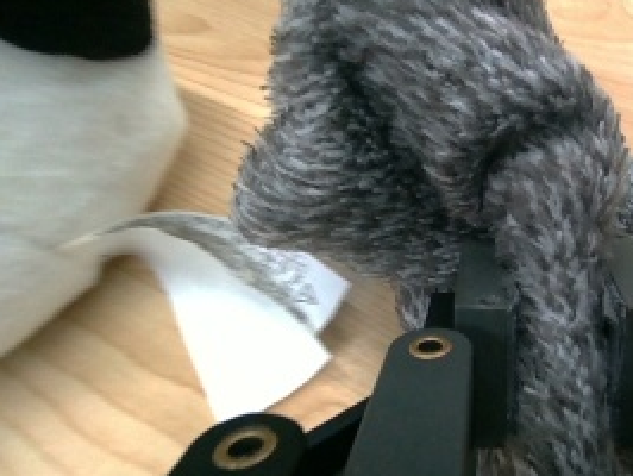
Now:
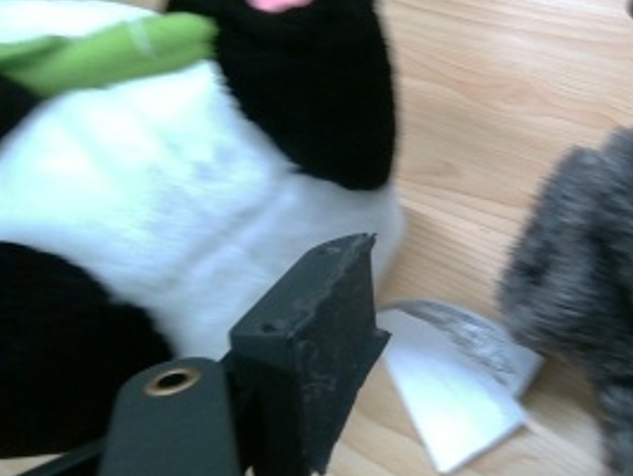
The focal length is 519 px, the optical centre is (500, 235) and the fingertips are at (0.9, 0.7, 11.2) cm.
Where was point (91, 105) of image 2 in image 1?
out of view
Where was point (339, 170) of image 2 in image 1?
[7, 19]
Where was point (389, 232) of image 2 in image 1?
[142, 121]
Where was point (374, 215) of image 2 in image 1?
[98, 94]
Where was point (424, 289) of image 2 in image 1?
[225, 202]
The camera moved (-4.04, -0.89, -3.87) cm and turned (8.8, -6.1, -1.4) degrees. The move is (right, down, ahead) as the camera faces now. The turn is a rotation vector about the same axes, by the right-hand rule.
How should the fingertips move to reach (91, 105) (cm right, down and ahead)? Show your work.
Same point in image 1: out of view, so can't triangulate
Depth ≈ 14.9 cm
Right of the camera ≈ -11.9 cm
Down from the camera ≈ -3.8 cm
From the fingertips = (right, down, depth) - fingertips = (-11.9, -3.8, 14.9) - (0.9, 0.7, 11.2) = (-12.8, -4.5, 3.7) cm
Would the fingertips close on that exact spot? no
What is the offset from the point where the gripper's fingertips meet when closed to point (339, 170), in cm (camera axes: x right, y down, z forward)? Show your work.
Same point in image 1: (7, 19)
Lens distortion: small
Without the rotation = (7, 19) rotated by (-8.8, 6.1, 1.4) degrees = (126, 112)
Parallax in x = 126 - 339 = -213 px
Pixels from centre = 126 - 500 = -374 px
Depth = (focal length * move right - pixels from centre * move ahead) / parallax = (519 * (-4.04) - (-374) * (-3.87)) / (-213) = (-2096.76 - 1447.38) / (-213) = -3544.14 / (-213) = 16.6 cm
Right of the camera = (x - centre x) * depth / focal length = (339 - 500) * 16.6 / 519 = -5.1 cm
Down from the camera = (y - centre y) * depth / focal length = (170 - 235) * 16.6 / 519 = -2.1 cm
From the fingertips = (right, down, depth) - fingertips = (-5.1, -2.1, 16.6) - (0.9, 0.7, 11.2) = (-6.0, -2.8, 5.4) cm
Would the fingertips close on that exact spot? no
